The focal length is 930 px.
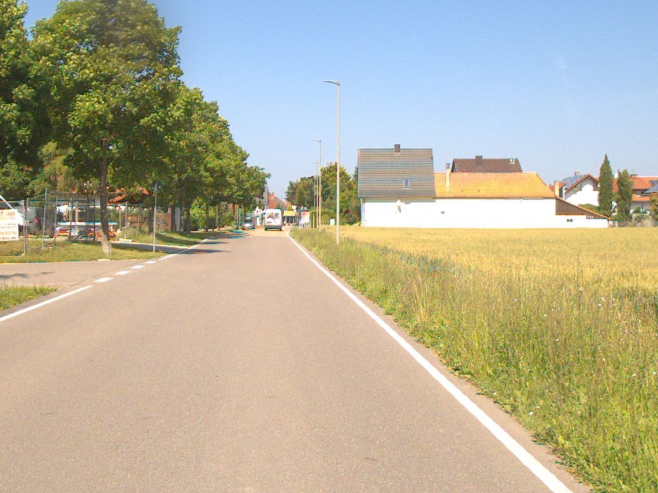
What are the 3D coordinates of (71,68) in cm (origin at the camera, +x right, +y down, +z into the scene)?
(-974, -639, 3477)

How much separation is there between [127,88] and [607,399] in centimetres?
3150

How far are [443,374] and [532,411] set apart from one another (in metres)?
1.99

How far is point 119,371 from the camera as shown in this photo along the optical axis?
9.27m

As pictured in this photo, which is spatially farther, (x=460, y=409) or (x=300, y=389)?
(x=300, y=389)

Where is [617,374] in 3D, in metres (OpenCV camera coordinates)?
(2.09, 0.88, 6.87)

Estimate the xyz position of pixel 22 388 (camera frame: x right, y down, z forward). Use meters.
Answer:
(-2.75, 1.21, 8.31)

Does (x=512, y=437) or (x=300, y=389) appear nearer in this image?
(x=512, y=437)

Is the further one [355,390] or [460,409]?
[355,390]

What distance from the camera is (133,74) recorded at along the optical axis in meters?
35.4

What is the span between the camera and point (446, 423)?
23.5 ft

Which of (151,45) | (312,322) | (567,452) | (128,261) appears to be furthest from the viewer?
(151,45)

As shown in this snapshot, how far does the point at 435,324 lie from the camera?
1187 centimetres

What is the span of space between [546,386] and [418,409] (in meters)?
1.04

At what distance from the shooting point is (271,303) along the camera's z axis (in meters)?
17.0

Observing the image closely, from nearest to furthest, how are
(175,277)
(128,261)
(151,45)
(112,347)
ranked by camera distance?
(112,347) → (175,277) → (128,261) → (151,45)

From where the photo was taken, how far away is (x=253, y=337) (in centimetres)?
1196

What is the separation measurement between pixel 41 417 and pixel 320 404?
227 centimetres

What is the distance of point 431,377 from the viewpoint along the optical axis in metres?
9.15

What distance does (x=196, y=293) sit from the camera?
18969 mm

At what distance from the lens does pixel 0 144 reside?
36.6 m

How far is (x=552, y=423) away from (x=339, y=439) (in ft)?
5.07

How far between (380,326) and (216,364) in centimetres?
423
